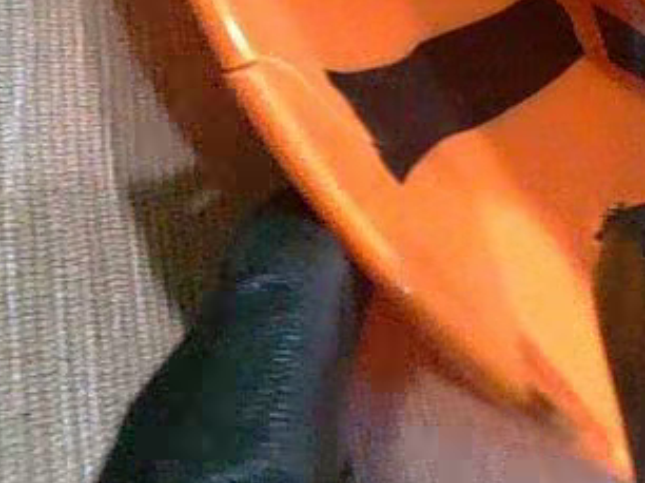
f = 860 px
the black strip at [447, 70] camera depth = 138 millimeters
sensor-to-point [589, 17] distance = 175 millimeters
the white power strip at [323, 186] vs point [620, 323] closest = Not visible
